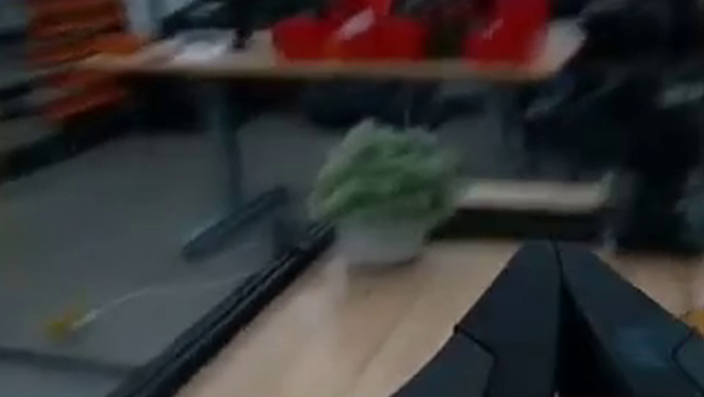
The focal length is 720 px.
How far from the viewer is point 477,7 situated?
2361 mm

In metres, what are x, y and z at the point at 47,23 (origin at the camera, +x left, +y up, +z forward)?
(1.803, 1.072, 4.713)

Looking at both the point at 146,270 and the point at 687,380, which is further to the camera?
the point at 146,270

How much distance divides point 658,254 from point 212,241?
2.968 metres

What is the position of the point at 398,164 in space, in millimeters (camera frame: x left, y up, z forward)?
(-48, 34, 714)

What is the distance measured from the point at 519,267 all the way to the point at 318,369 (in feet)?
1.734

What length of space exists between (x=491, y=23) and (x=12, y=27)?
343.2 cm

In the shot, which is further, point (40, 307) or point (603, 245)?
point (40, 307)

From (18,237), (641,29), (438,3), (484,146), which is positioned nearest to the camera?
(641,29)

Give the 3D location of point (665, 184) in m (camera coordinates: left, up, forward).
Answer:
(-0.326, 0.014, 0.701)

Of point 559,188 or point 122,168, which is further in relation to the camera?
point 122,168

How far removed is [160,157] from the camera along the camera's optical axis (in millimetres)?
4832

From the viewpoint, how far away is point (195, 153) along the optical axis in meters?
4.800

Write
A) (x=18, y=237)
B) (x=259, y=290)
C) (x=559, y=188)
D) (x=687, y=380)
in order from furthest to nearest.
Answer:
(x=18, y=237) → (x=559, y=188) → (x=259, y=290) → (x=687, y=380)

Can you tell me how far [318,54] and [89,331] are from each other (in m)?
1.329

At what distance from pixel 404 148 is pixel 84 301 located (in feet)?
8.725

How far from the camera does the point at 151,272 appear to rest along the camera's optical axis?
3.304 m

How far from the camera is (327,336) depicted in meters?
0.652

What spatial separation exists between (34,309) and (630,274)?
2878mm

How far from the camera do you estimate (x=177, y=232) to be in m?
3.663

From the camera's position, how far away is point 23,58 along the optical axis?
4.700 meters

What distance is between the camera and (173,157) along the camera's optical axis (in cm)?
480.2

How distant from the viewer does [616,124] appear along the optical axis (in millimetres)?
531
